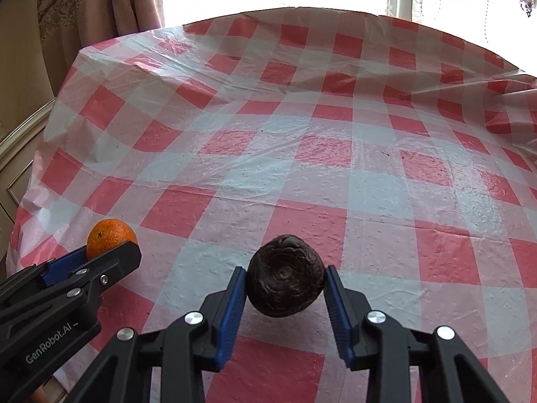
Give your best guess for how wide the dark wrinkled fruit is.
4.0cm.

